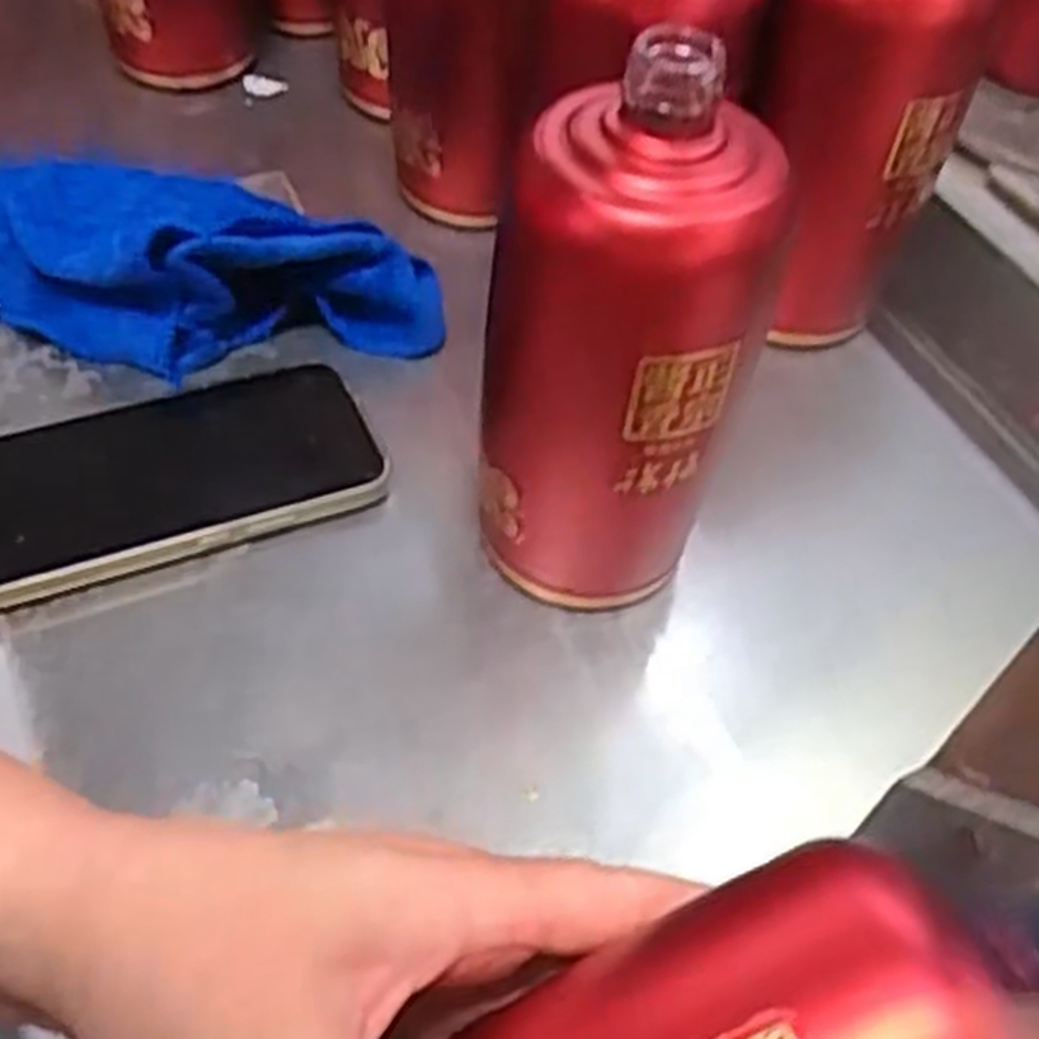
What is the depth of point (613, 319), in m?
0.325
